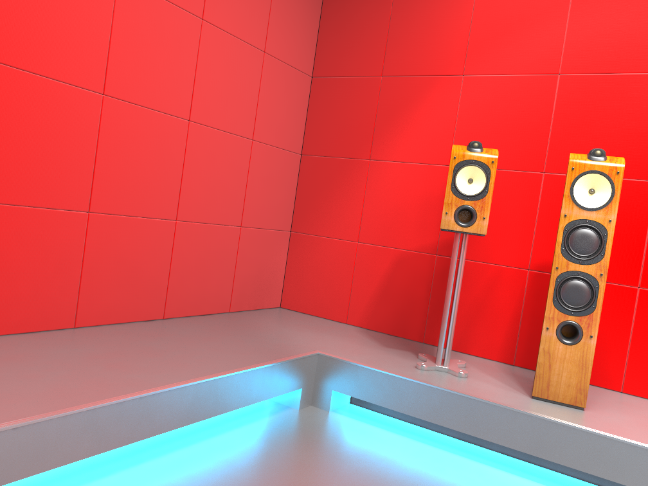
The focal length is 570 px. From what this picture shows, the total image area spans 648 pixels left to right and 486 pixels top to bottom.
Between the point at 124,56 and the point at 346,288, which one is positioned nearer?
the point at 124,56

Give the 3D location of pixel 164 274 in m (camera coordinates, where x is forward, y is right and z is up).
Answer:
(2.83, -0.79, -0.16)

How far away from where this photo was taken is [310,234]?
361 centimetres

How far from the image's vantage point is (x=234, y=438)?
2146 millimetres

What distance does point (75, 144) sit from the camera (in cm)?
232

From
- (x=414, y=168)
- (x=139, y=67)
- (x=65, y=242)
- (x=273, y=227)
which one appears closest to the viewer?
(x=65, y=242)

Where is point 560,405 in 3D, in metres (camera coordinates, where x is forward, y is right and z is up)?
(2.30, 0.96, -0.66)

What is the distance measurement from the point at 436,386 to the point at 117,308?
1465 millimetres

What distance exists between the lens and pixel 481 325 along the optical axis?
9.94 ft

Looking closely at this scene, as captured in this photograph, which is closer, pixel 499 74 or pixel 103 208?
pixel 103 208

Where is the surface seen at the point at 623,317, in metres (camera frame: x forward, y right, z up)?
(2.68, 1.41, -0.35)

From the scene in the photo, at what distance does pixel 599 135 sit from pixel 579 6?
0.66 meters

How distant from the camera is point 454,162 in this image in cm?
254

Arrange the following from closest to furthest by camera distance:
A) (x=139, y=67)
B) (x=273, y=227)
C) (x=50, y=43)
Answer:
1. (x=50, y=43)
2. (x=139, y=67)
3. (x=273, y=227)

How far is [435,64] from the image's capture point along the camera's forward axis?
10.6 feet

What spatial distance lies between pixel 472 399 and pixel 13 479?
159cm

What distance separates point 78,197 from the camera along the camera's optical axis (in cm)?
237

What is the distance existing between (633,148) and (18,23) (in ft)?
8.73

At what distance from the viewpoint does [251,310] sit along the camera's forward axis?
3458 mm

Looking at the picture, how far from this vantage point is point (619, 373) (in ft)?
8.80

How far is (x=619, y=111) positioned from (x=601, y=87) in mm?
151

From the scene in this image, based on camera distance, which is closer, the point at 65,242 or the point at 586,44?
the point at 65,242

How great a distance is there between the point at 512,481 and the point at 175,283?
179 cm
